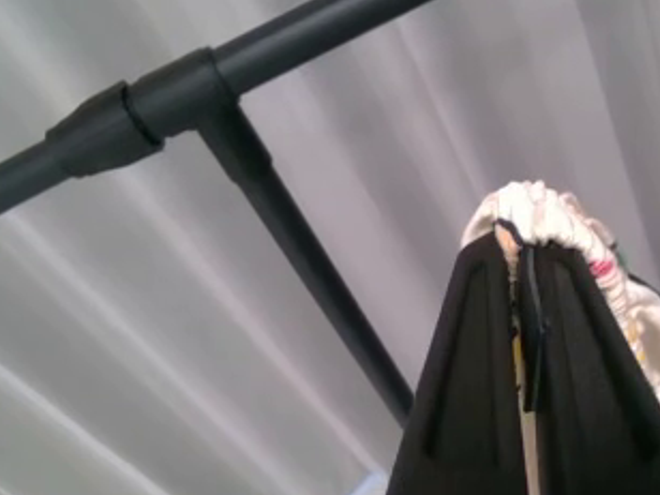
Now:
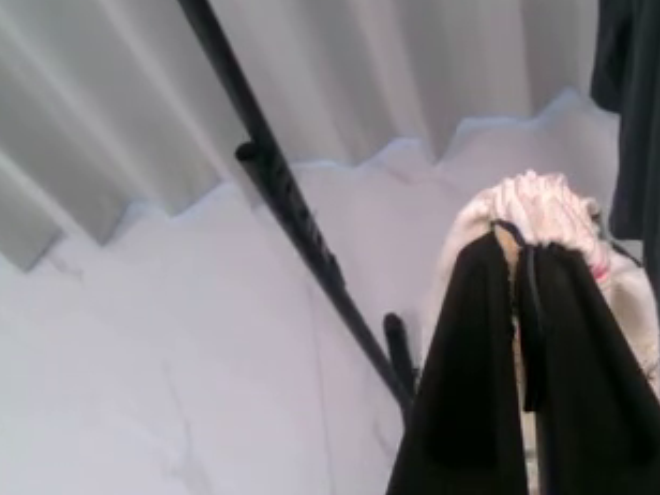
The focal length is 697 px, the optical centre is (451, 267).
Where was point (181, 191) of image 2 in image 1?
[330, 490]
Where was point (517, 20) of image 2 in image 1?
[644, 255]
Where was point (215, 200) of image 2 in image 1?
[366, 494]
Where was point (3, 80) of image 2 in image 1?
[157, 417]
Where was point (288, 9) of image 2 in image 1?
[416, 296]
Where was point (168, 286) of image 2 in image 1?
out of view
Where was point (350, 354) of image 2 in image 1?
out of view
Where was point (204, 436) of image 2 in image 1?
out of view
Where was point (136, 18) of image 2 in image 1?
[275, 335]
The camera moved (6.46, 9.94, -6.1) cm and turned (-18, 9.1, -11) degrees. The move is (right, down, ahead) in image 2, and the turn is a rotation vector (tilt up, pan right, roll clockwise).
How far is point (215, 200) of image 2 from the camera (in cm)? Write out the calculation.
Match in image 1: (366, 494)
Lens distortion: small
Without the rotation = (366, 494) rotated by (18, -9.1, 11) degrees = (236, 242)
Parallax in y = 242 − 200 = 42 px
Pixels from centre = 242 − 267 = -25 px
Depth = (focal length × move down − pixels from centre × move ahead) ÷ parallax = (697 × 9.94 − (-25) × (-6.1)) ÷ 42 = (6928.18 − 152.5) ÷ 42 = 6775.68 ÷ 42 = 161.3 cm
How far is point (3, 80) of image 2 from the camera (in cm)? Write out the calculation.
Match in image 1: (157, 417)
Lens distortion: too large to triangulate
Depth by eye ≈ 123.5 cm
